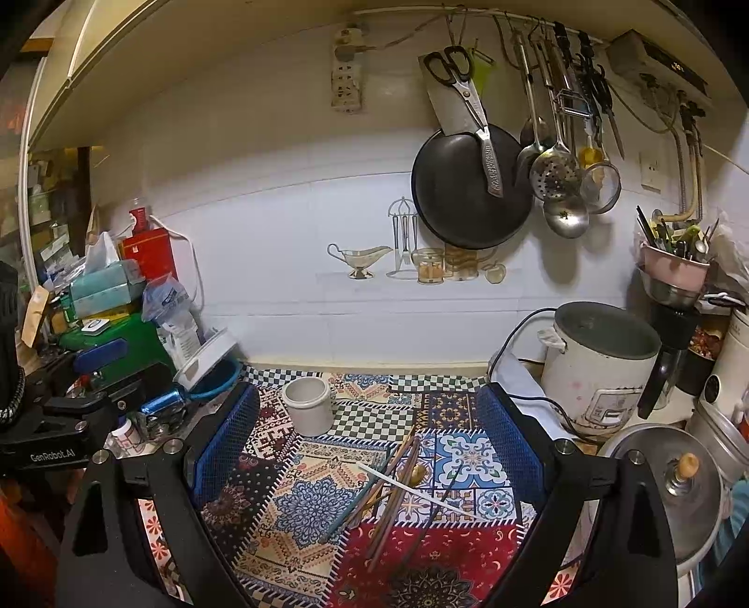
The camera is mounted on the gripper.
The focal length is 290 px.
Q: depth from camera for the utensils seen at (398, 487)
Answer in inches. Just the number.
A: 15.8
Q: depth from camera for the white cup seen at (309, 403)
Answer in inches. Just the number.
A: 19.3
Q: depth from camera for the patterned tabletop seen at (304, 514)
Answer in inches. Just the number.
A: 14.2
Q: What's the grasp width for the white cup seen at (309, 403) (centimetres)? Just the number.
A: 8.7
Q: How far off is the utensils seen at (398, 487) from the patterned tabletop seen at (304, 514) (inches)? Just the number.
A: 6.2
